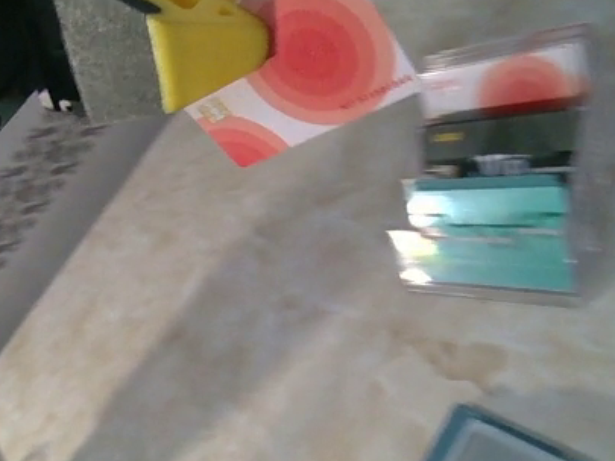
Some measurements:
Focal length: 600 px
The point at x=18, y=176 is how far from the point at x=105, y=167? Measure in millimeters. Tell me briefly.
~107 mm

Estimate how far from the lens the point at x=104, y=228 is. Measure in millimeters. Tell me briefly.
It's about 681 mm away.

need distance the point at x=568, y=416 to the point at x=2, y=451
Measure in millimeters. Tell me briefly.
About 509 mm.

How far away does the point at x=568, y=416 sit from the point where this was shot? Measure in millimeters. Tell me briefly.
Maybe 282 mm.

